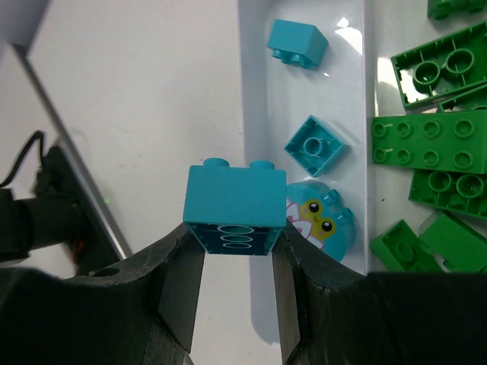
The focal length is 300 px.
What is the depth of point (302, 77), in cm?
23.2
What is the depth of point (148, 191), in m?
0.333
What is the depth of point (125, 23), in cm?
33.3
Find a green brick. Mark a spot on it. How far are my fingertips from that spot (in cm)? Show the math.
Where the fingertips would meet: pixel (238, 218), depth ≈ 14.9 cm
Green brick: pixel (440, 141), depth ≈ 16.1 cm
Forward = object depth − fingertip depth = 16.1 − 14.9 = 1.2 cm
Right of the fingertips ≈ 10.9 cm
Down from the fingertips ≈ -4.0 cm
Total distance = √(forward² + right² + down²) = √(1.2² + 10.9² + (-4.0)²) = 11.7 cm
